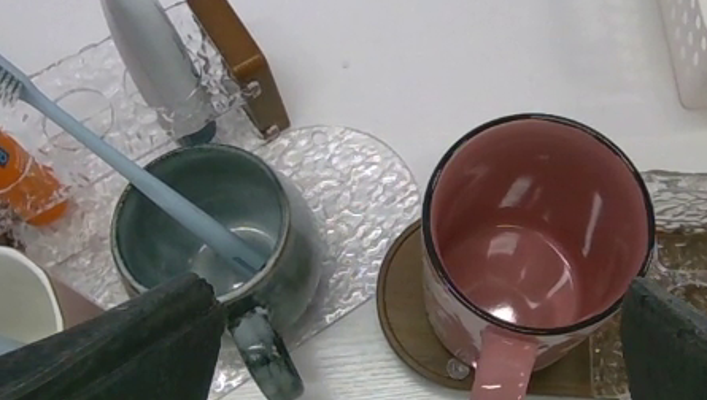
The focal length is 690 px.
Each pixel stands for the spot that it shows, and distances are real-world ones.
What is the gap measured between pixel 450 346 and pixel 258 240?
122 millimetres

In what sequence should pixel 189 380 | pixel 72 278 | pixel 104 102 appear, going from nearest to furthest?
1. pixel 189 380
2. pixel 104 102
3. pixel 72 278

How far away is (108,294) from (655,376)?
0.343 meters

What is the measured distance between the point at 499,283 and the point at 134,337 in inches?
10.38

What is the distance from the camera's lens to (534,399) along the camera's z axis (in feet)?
1.184

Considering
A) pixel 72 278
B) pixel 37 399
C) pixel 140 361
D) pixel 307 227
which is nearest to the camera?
pixel 37 399

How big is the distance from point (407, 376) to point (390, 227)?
0.281ft

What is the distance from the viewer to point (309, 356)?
382mm

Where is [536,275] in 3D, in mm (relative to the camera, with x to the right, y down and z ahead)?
(95, 39, 347)

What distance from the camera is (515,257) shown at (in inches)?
13.75

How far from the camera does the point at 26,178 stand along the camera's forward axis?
364mm

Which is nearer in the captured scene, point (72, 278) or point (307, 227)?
point (307, 227)

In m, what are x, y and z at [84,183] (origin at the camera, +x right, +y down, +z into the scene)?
(-0.147, -0.009, 0.401)

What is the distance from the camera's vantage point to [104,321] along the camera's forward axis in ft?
0.388

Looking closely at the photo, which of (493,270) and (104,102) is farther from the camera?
(104,102)

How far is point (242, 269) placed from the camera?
0.359m

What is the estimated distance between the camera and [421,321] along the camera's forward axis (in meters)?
0.355

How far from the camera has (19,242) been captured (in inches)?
16.08

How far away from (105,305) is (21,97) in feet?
0.509

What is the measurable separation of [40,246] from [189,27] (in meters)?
0.150

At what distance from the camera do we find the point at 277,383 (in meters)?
0.305

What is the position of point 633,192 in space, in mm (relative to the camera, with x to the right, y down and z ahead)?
(106, -3, 250)

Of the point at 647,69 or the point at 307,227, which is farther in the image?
the point at 647,69
